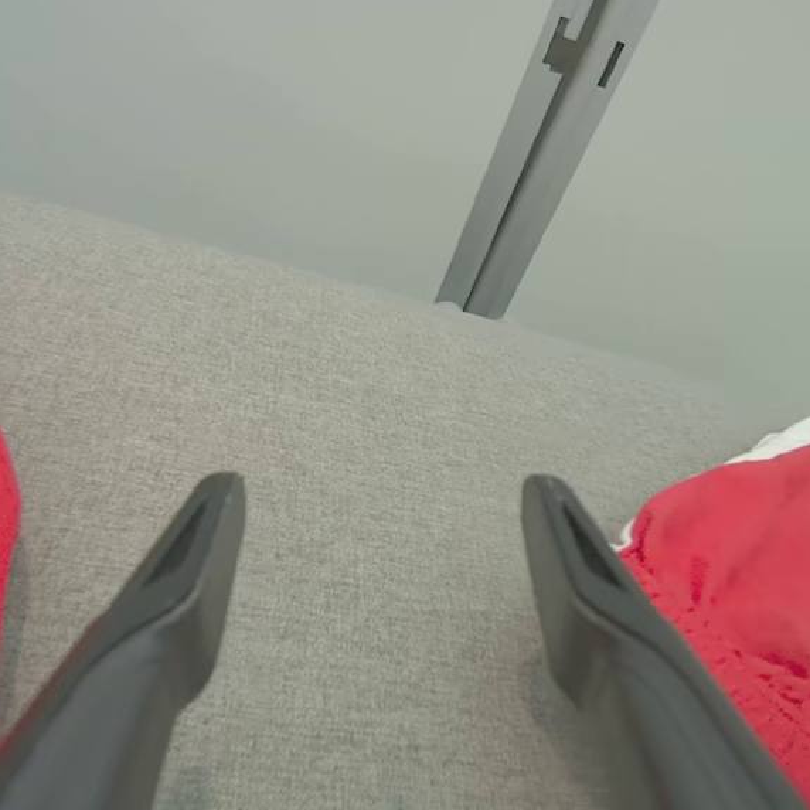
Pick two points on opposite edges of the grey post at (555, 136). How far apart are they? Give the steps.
Physical size ≈ 7.7 cm
Edges: (508, 114), (585, 150)
Apparent size = √((585 - 508)² + (150 - 114)²) = 85 px
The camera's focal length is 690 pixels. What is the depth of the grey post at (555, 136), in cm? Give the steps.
Distance = focal length × physical size / apparent size = 690 × 7.7 / 85 = 62.5 cm
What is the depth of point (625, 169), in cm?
61.9
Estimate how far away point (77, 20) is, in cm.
52.1
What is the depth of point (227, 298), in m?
0.307
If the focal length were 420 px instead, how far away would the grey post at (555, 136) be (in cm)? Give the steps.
Distance = focal length × physical size / apparent size = 420 × 7.7 / 85 = 38.0 cm
